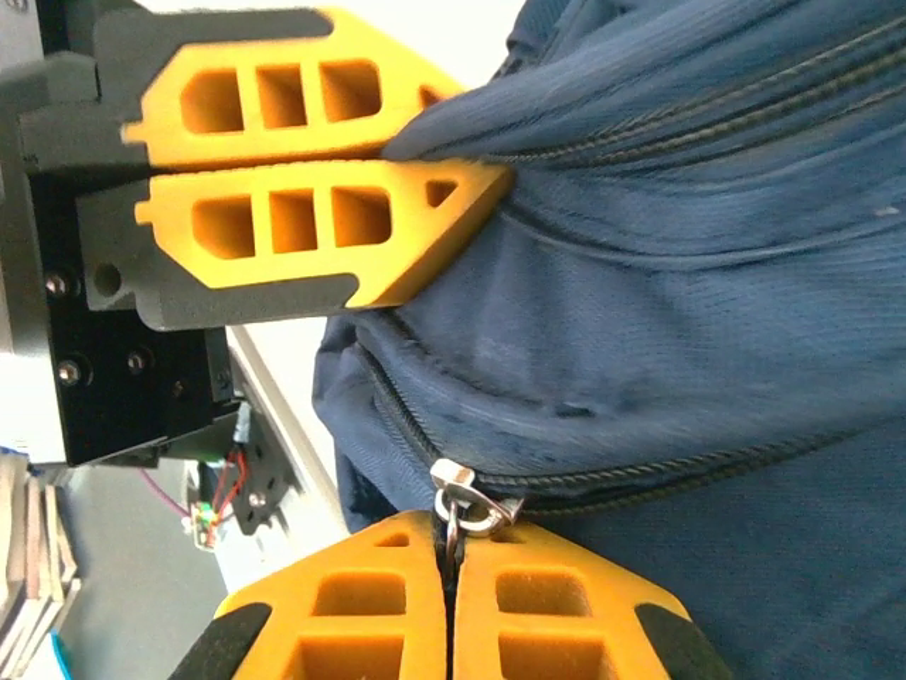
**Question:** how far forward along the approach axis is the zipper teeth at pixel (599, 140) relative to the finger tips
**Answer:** Roughly 0.006 metres ahead of the tips.

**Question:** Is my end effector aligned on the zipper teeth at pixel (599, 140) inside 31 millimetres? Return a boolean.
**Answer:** false

